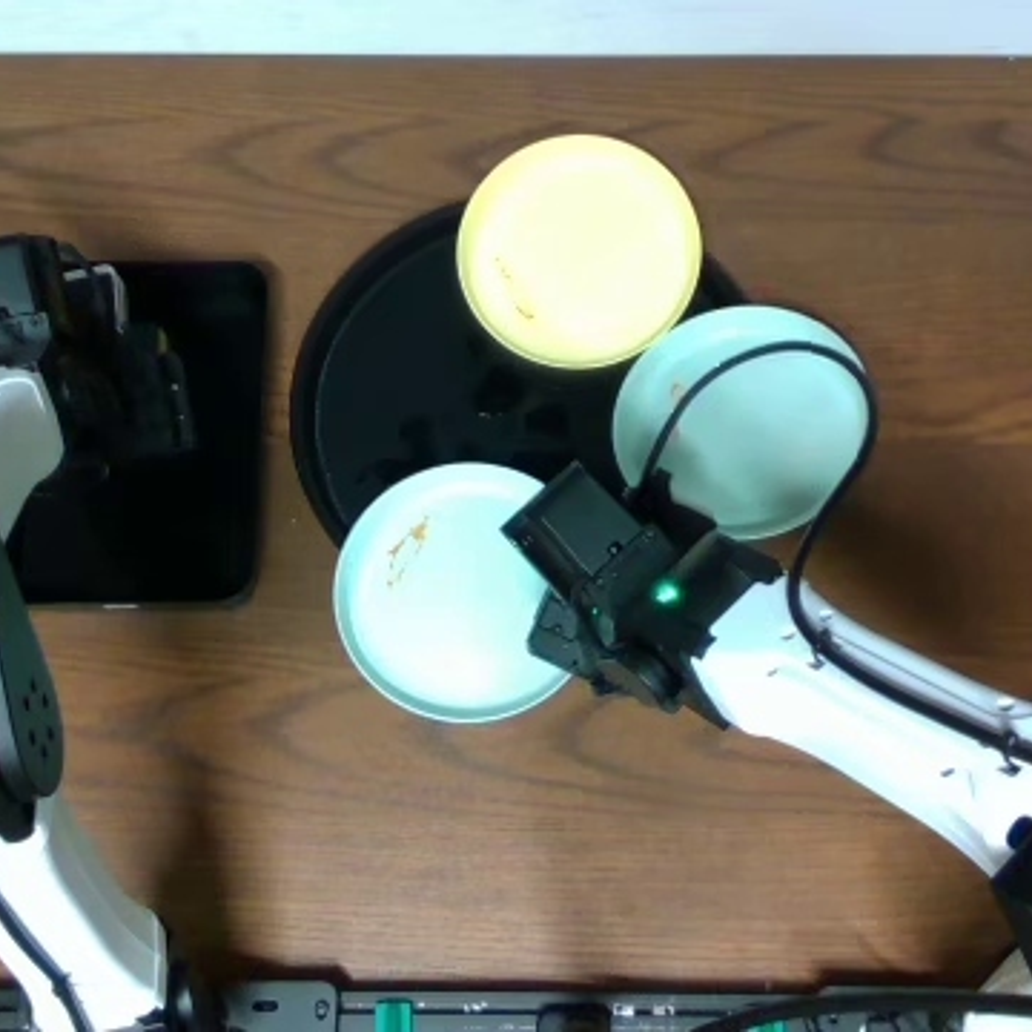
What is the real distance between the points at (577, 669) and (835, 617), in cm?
24.6
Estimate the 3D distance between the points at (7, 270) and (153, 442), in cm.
16.2
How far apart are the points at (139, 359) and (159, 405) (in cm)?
3.3
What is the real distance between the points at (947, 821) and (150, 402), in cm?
57.6
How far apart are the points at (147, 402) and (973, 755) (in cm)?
58.2
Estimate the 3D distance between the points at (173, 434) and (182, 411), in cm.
2.0
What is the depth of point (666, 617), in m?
0.612
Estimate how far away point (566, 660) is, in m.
0.785
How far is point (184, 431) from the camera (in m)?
0.887
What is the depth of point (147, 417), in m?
0.867
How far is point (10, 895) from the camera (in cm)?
56.0
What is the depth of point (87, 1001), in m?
0.639
